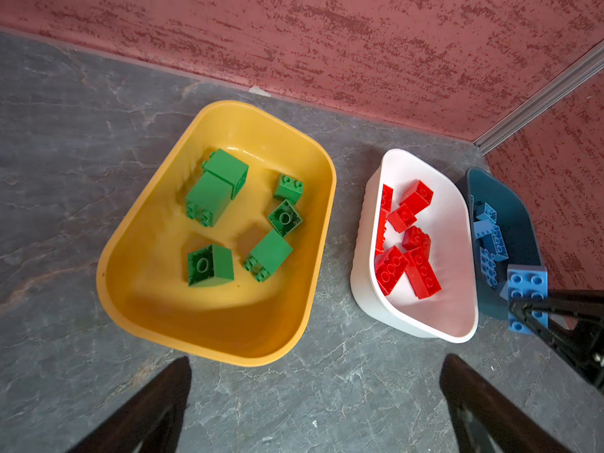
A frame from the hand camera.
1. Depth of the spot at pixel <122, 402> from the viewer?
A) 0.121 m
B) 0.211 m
B
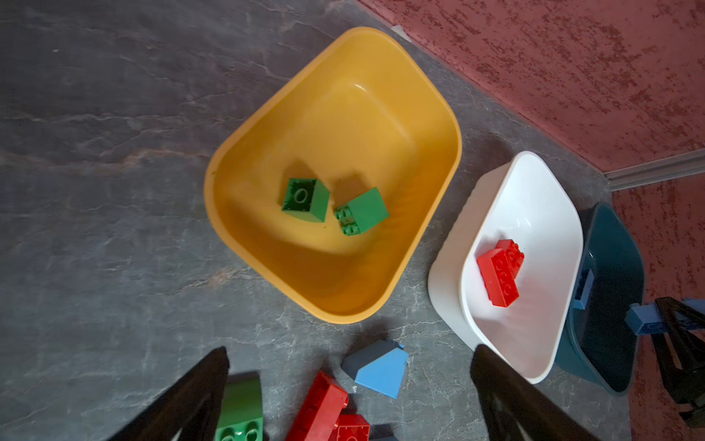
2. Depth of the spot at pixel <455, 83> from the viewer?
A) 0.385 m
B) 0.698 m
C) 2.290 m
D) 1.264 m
A
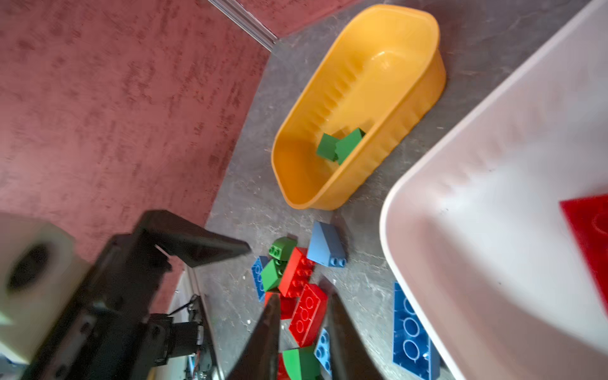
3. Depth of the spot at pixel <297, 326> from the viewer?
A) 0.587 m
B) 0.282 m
B
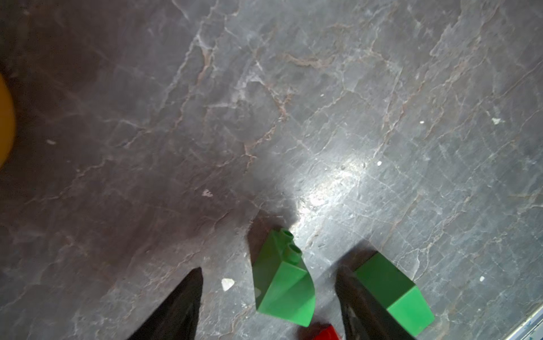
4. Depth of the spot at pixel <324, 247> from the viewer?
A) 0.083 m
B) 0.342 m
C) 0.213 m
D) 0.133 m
D
